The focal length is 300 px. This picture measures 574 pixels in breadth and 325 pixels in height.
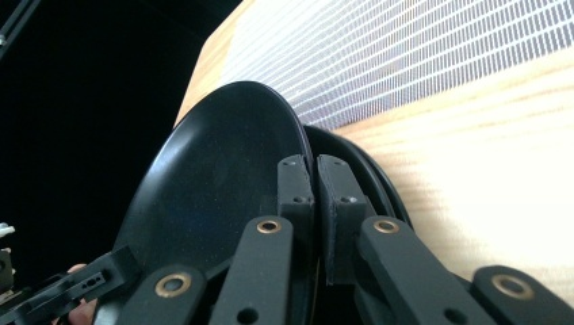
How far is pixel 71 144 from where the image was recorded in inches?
42.25

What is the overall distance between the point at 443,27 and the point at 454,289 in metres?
0.17

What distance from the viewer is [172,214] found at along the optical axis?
0.725 ft

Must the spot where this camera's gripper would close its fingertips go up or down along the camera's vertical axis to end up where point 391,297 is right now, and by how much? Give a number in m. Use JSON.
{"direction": "down", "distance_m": 0.018}

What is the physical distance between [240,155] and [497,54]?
0.15 m

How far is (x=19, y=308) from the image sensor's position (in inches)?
7.09

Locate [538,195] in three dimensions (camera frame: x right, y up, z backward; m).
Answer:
(0.094, -0.013, -0.109)

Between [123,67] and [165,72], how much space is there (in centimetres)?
16.8

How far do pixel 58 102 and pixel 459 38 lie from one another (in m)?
1.27

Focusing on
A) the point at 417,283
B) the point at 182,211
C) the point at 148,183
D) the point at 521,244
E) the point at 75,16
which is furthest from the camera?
the point at 75,16

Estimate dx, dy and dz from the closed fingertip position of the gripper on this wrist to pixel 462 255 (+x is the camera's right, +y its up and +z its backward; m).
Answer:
(0.064, -0.032, -0.009)

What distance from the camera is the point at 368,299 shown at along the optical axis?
0.07 metres

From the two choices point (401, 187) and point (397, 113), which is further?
point (397, 113)

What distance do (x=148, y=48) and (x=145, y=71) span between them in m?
0.10

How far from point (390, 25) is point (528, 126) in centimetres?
12.3

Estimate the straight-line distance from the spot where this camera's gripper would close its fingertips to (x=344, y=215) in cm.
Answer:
3.9

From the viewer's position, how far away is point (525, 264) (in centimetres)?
10.5

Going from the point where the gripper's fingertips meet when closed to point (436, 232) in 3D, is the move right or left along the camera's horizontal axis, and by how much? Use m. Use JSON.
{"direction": "right", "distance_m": 0.059}

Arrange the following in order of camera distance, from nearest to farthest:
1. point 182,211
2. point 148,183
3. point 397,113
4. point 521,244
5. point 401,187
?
point 521,244 < point 401,187 < point 397,113 < point 182,211 < point 148,183

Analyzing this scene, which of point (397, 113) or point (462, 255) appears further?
point (397, 113)

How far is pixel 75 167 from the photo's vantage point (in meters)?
1.08

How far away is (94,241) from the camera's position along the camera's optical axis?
113.7 cm

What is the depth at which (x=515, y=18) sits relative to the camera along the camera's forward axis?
141 millimetres

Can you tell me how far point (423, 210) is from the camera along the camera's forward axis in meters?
0.14

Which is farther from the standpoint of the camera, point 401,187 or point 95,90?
point 95,90

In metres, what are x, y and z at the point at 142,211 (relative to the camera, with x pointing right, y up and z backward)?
(-0.115, -0.040, -0.235)

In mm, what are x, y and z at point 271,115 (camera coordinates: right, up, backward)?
(-8, 25, -162)
